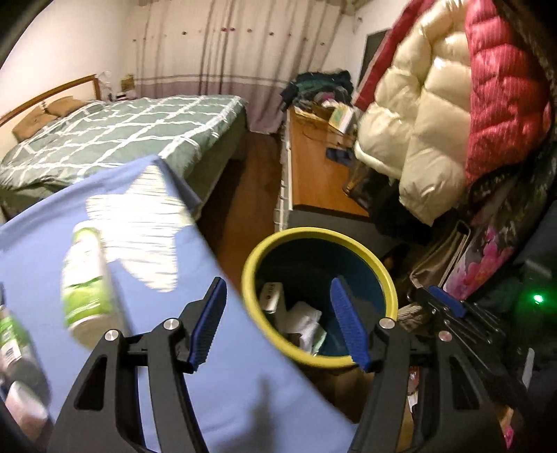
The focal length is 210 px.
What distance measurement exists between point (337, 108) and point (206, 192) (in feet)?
3.883

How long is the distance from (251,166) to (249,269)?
6.513 ft

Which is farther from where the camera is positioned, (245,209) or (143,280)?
(245,209)

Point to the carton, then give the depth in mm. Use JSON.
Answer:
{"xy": [270, 296], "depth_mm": 355}

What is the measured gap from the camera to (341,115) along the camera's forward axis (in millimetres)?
1423

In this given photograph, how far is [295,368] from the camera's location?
0.162 m

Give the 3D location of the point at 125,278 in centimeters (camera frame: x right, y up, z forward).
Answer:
(-16.6, -5.4, 18.9)

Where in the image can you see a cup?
(24, 408)

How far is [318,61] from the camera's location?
2.171 metres

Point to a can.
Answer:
(10, 335)

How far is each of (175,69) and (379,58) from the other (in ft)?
9.626

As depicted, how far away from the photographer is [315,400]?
0.139m

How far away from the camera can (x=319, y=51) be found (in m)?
2.061

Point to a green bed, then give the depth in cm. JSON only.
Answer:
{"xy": [122, 132], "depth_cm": 93.3}

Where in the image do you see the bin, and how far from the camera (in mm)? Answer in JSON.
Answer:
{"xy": [313, 232], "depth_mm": 370}

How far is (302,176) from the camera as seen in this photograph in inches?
31.02

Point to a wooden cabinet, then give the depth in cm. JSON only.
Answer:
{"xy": [313, 174], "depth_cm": 81.6}

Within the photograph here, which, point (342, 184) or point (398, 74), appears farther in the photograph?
point (342, 184)

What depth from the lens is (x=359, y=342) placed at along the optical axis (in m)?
0.072

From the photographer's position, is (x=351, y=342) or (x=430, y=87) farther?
(x=430, y=87)

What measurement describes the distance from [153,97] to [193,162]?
8.565ft

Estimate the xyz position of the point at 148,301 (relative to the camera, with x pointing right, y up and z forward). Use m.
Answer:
(-0.128, -0.072, 0.180)

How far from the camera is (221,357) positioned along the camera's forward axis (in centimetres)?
15.8
